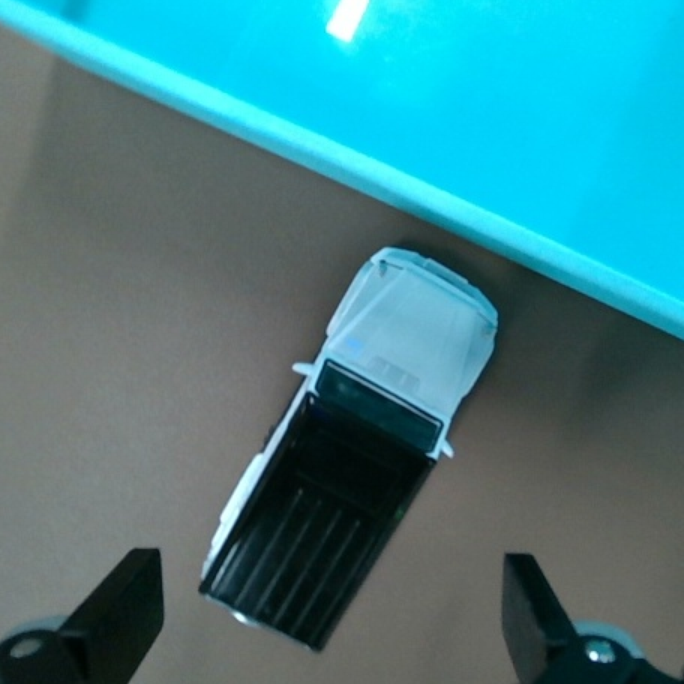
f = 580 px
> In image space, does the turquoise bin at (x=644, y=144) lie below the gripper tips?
no
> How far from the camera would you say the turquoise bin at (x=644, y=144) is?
201 millimetres
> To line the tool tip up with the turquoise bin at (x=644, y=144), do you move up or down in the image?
up
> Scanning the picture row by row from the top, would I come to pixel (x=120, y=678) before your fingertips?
no
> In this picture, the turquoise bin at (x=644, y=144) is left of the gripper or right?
right
